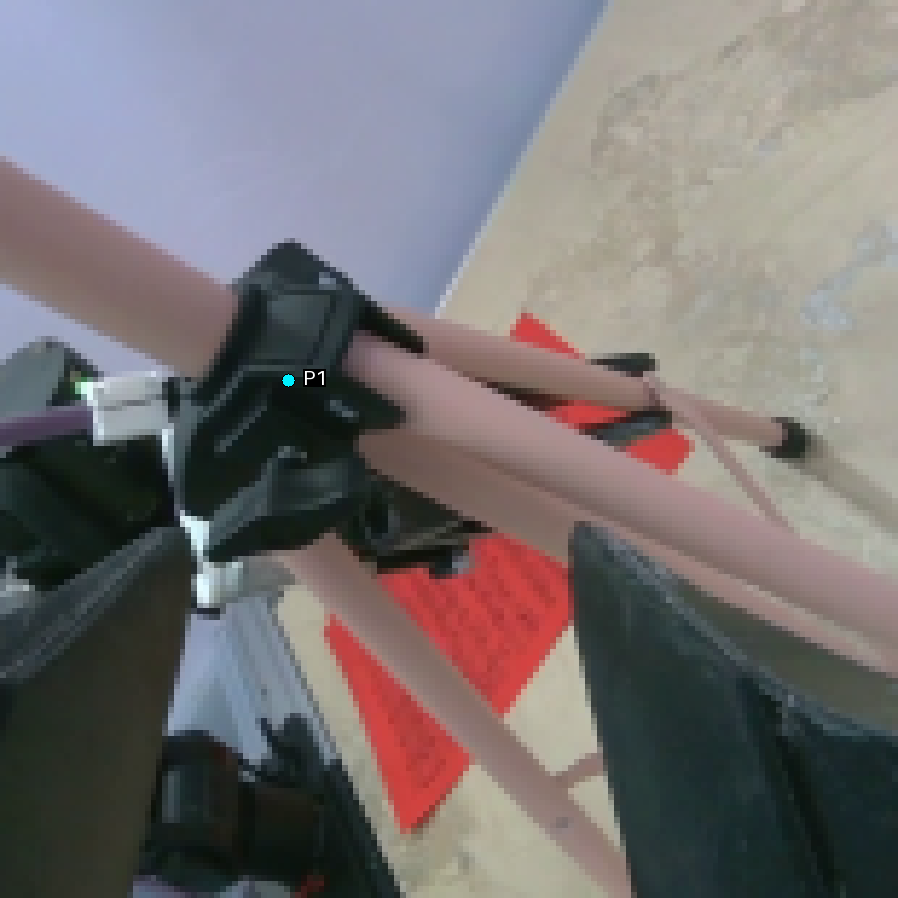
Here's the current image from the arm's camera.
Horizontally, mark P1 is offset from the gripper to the left.
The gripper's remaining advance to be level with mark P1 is 3 cm.
